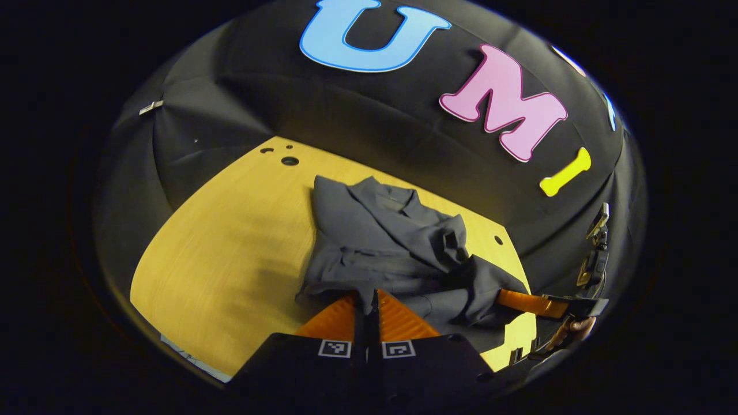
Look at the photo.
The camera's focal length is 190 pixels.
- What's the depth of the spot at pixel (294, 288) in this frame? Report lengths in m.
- Roughly 0.263 m.
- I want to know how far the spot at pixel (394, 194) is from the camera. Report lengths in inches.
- 21.6 in or so.
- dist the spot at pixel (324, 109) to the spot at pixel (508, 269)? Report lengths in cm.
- Somewhere around 84.8 cm.
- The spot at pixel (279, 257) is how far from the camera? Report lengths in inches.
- It's about 11.6 in away.
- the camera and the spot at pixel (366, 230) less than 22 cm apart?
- no
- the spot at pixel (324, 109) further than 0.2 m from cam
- yes
